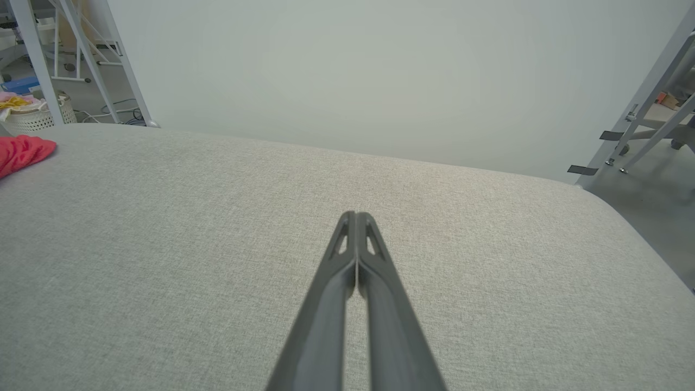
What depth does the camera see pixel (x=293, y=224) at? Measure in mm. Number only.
294
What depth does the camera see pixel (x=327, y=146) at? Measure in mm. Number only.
710
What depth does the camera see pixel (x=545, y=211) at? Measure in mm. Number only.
354
